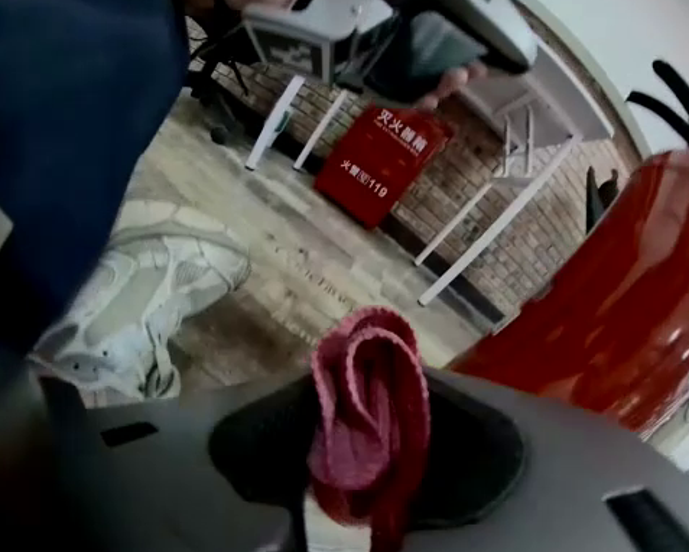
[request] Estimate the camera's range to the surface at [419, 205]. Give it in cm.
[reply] The estimated depth of the surface at [419, 205] from the camera is 97.8 centimeters.
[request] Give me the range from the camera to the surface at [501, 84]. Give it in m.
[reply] The camera is separated from the surface at [501, 84] by 0.422 meters.
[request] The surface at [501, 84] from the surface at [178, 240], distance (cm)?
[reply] The 3D distance between the surface at [501, 84] and the surface at [178, 240] comes to 87.3 centimeters.
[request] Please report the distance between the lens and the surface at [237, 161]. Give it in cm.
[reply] Along the camera's viewing axis, the surface at [237, 161] is 62.8 centimeters out.
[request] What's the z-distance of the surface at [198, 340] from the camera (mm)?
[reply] The surface at [198, 340] has a depth from the camera of 230 millimeters.
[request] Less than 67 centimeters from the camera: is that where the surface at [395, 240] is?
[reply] Nope
